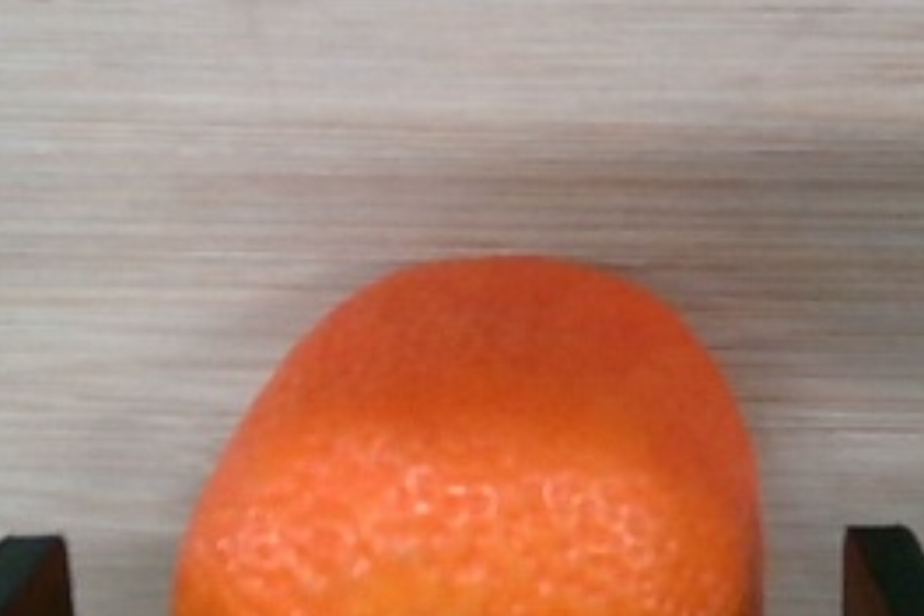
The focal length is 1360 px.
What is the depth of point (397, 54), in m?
0.17
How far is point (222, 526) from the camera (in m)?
0.14
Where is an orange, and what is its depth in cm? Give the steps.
Location: (467, 572)
Edge pixels: (173, 581), (764, 581)
Size in pixels = 764 - 173 = 591 px
True size ≈ 6.1 cm
Distance = focal length × true size / size in pixels = 1360 × 6.1 / 591 = 14.0 cm
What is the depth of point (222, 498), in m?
0.14
